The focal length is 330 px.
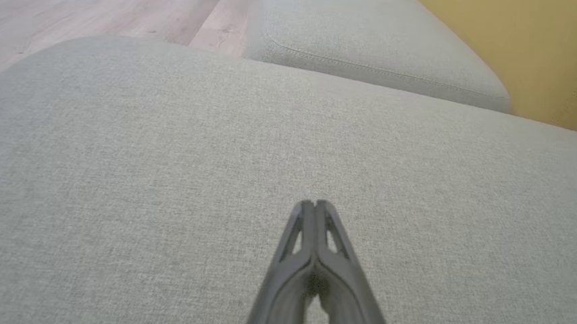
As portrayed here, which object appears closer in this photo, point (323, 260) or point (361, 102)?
point (323, 260)

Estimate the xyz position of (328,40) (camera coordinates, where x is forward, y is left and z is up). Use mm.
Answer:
(621, -76, 226)

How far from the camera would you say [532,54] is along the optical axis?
2.245ft

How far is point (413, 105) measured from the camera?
40.8 cm

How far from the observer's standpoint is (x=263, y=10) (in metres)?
0.767

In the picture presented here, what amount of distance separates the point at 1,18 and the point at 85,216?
142.5 cm

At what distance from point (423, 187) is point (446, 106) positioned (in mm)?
215

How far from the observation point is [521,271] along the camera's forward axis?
22.2cm

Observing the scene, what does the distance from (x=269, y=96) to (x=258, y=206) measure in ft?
0.514

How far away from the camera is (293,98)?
357 mm

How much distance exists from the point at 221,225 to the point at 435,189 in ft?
0.589

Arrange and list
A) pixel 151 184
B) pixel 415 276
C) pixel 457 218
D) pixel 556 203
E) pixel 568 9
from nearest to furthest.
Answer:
pixel 415 276, pixel 151 184, pixel 457 218, pixel 556 203, pixel 568 9

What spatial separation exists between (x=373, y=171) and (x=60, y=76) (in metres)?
0.306

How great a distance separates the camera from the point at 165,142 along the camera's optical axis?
0.870 ft

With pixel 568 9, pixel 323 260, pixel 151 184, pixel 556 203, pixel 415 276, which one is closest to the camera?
pixel 323 260

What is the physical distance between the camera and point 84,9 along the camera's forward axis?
139.4 cm

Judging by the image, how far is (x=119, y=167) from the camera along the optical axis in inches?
9.34

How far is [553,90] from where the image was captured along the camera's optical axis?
62.3 centimetres

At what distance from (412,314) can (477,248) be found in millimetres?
84

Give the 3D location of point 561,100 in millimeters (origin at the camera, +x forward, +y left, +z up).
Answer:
(610, -539, 124)

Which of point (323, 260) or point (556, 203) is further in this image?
point (556, 203)

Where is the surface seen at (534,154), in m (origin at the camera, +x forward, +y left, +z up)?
(0.359, -0.285, 0.010)

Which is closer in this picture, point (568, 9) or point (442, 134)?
point (442, 134)
